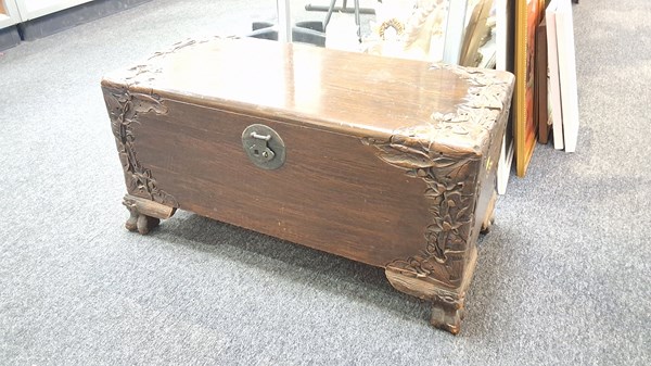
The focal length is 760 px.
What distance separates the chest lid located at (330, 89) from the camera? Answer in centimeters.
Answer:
165.1 centimeters.
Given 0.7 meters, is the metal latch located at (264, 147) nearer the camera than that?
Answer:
Nope.
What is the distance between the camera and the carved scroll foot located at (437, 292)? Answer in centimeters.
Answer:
159.7 centimeters.
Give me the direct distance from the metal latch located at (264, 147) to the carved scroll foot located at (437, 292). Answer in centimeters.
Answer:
47.9 centimeters.
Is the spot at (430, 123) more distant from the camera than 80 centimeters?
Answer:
Yep.
